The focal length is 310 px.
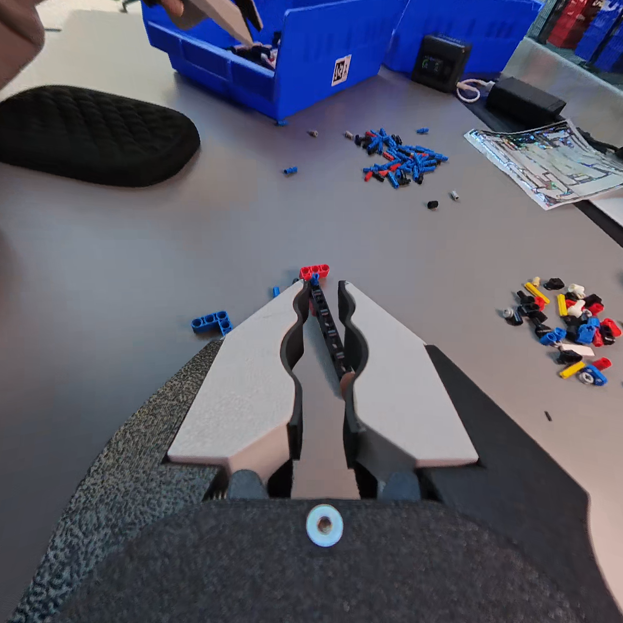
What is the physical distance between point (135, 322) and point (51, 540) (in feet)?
0.375

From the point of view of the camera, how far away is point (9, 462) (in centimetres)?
15.7

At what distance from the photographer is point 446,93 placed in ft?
1.624

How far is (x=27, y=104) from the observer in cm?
30.4

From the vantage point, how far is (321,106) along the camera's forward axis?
41.6 cm

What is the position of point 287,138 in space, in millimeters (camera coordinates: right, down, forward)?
(-26, -204, 360)

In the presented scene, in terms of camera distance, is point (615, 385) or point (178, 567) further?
point (615, 385)

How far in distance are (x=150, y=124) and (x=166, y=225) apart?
13.0cm

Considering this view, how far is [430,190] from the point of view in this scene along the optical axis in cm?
32.9

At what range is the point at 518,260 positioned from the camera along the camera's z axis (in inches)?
10.92

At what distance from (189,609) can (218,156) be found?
0.356 metres

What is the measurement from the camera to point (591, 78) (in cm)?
302.9

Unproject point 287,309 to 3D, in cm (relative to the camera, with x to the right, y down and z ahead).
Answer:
(-0.8, -0.1, 11.1)

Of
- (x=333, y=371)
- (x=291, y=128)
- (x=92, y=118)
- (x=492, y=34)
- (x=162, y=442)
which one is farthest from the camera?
(x=492, y=34)

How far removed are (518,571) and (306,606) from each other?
0.102ft

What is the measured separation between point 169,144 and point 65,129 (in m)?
0.087

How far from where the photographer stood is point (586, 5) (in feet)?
10.920

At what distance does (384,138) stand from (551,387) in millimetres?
324

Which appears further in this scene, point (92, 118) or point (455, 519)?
point (92, 118)

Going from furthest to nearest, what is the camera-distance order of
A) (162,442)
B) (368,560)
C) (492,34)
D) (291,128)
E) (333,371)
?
(492,34) → (291,128) → (333,371) → (162,442) → (368,560)

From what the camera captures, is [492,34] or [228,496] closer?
[228,496]

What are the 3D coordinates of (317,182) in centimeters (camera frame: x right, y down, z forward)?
(0.8, -13.4, 31.6)

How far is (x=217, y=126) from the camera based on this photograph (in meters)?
0.358
